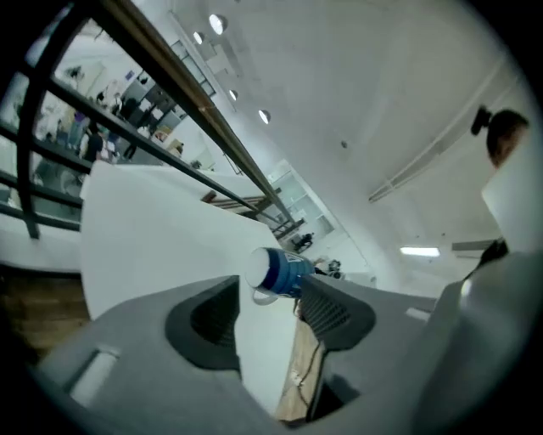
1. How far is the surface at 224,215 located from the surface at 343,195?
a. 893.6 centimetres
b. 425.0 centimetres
b.
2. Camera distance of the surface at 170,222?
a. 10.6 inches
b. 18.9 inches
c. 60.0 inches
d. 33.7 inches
a.
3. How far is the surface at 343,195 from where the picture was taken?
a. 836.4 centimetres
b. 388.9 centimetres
b.
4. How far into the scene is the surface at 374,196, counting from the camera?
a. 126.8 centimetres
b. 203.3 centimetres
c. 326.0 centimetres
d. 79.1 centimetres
c.
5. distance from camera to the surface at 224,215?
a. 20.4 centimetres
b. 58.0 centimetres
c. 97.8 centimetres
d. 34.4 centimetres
b.
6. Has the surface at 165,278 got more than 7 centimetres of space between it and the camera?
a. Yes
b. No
a.
